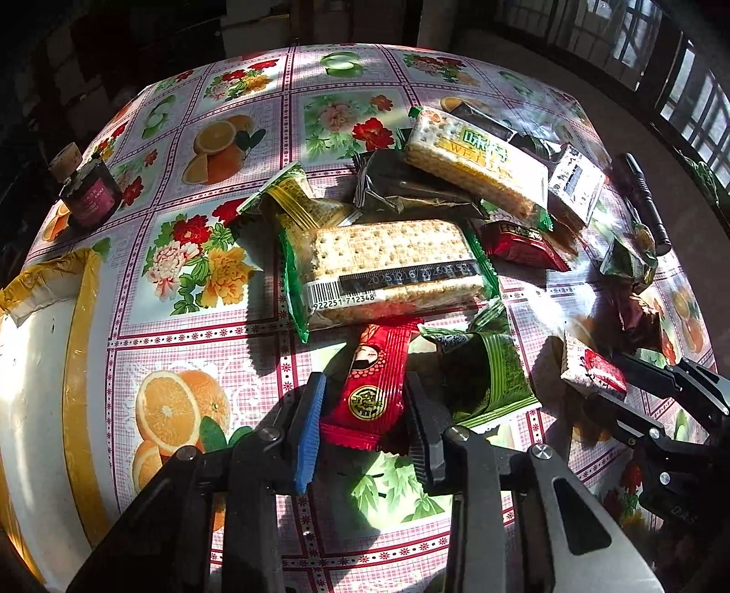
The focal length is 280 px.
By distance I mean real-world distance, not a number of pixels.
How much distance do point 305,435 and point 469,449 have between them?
0.05 m

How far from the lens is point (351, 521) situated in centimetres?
10.0

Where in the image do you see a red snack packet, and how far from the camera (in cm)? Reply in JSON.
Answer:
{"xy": [370, 388], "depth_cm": 10.4}

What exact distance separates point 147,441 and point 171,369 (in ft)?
0.15

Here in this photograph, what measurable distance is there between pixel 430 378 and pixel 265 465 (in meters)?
0.09

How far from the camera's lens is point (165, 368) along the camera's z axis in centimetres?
12.7

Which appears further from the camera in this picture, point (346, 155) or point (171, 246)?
point (346, 155)

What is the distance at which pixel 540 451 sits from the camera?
6.5 centimetres

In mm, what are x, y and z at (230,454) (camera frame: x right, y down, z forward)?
(-42, 46, 72)

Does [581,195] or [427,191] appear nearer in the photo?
[427,191]

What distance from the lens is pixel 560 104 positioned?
0.27 meters

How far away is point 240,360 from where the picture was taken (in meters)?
0.13

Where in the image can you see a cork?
[65,161]

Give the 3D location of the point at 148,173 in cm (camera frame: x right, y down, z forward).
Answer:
(-22.5, -13.9, 20.2)

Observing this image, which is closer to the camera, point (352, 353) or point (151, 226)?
point (352, 353)

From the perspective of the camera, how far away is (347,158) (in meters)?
0.21

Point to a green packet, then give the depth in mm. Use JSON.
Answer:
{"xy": [484, 379], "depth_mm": 105}

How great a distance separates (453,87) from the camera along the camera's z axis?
0.766 ft

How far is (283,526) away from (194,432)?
0.212 ft

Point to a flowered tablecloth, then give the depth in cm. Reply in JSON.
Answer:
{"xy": [201, 319], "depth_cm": 14.1}

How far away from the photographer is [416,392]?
10.2 centimetres
